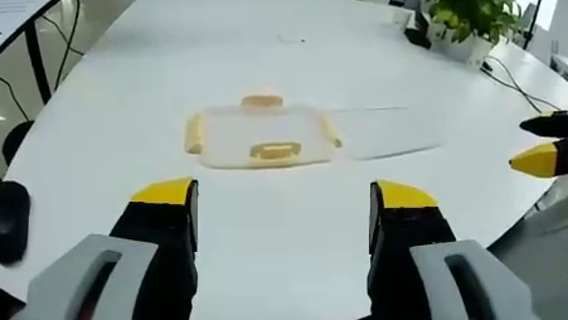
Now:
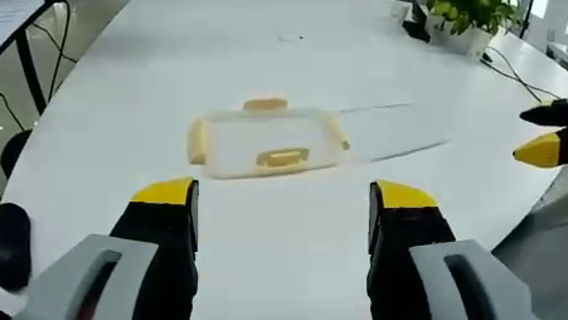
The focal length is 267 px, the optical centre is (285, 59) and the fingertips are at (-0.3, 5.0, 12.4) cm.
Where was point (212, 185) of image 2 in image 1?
[207, 174]
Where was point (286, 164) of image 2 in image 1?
[278, 157]
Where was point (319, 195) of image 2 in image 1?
[309, 189]
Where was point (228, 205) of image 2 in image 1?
[224, 195]
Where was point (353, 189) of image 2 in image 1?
[347, 186]
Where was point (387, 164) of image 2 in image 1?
[379, 163]
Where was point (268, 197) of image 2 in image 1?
[260, 187]
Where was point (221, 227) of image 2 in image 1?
[217, 216]
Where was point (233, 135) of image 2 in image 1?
[230, 129]
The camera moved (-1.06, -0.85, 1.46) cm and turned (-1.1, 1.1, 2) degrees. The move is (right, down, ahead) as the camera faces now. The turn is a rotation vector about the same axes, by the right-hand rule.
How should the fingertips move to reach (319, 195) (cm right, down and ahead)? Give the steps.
Same point in image 1: (309, 189)
Lens distortion: too large to triangulate
Depth by eye ≈ 26.7 cm
Right of the camera ≈ 3.7 cm
Down from the camera ≈ 15.1 cm
Offset = (right, down, depth) - fingertips = (3.7, 15.1, 26.7) - (-0.3, 5.0, 12.4) = (4.0, 10.1, 14.3) cm
Between the fingers? no
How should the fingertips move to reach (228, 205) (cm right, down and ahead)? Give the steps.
Same point in image 1: (224, 195)
Lens distortion: too large to triangulate
Depth by eye ≈ 24.0 cm
Right of the camera ≈ -5.9 cm
Down from the camera ≈ 15.0 cm
Offset = (right, down, depth) - fingertips = (-5.9, 15.0, 24.0) - (-0.3, 5.0, 12.4) = (-5.6, 10.0, 11.6) cm
Between the fingers? no
